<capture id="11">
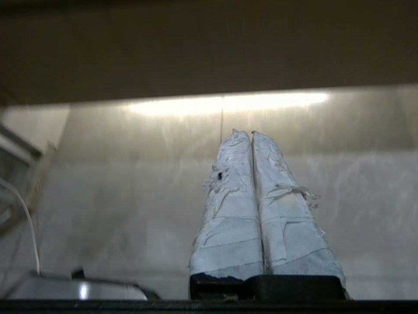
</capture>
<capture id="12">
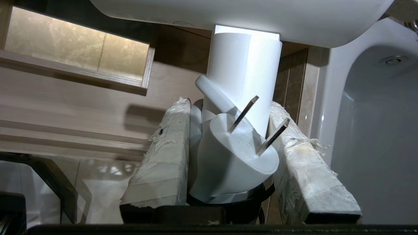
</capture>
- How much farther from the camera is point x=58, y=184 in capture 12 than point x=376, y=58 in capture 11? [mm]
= 125
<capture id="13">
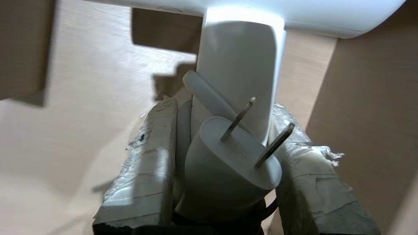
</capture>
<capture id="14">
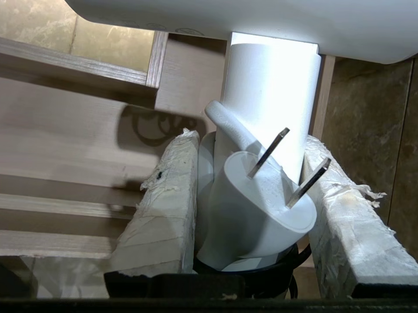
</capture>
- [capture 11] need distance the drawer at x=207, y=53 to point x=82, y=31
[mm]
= 247
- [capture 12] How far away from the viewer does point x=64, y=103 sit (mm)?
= 627
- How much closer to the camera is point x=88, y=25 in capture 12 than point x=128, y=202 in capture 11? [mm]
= 161
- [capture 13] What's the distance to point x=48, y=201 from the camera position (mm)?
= 227
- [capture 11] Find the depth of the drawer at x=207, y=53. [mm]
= 584
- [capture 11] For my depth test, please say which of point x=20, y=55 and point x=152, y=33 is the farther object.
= point x=20, y=55
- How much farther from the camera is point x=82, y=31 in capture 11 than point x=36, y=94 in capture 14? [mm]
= 108
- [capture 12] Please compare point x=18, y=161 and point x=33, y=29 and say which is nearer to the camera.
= point x=18, y=161
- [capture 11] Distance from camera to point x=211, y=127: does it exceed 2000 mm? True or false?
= false
